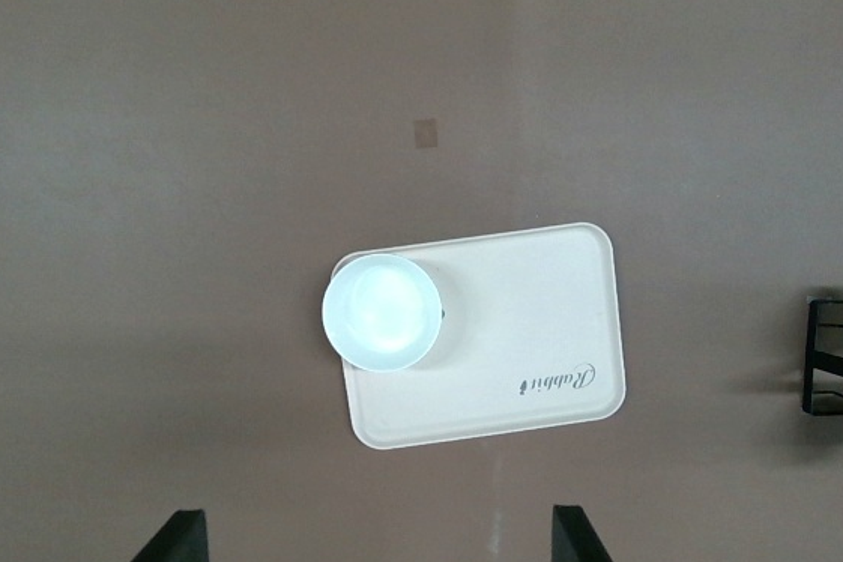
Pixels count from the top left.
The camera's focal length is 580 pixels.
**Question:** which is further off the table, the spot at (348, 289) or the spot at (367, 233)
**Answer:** spot at (348, 289)

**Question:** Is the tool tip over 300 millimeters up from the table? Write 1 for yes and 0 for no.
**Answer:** 1

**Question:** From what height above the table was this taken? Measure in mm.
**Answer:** 632

